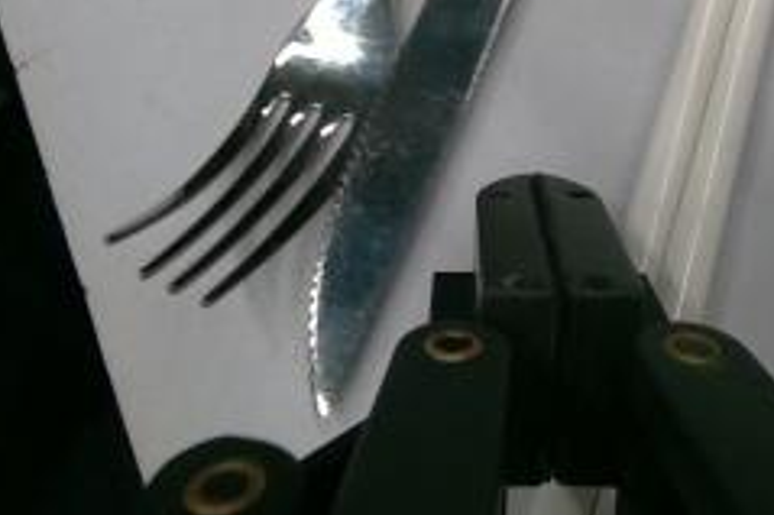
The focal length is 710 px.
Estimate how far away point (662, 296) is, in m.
0.107
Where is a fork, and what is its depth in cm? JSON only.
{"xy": [328, 76], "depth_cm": 12.7}
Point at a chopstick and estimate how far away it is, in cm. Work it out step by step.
Location: (684, 179)
Endpoints: (684, 38), (762, 57)
Apparent size = √((762 - 684)² + (57 - 38)²) = 80 px
Actual size ≈ 1.3 cm
Depth = focal length × actual size / apparent size = 710 × 1.3 / 80 = 11.5 cm
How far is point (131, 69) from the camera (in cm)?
13.6
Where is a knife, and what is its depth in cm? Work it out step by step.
Location: (406, 137)
Endpoints: (395, 76), (463, 105)
Apparent size = √((463 - 395)² + (105 - 76)²) = 74 px
Actual size ≈ 1.3 cm
Depth = focal length × actual size / apparent size = 710 × 1.3 / 74 = 12.5 cm
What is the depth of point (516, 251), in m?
0.079
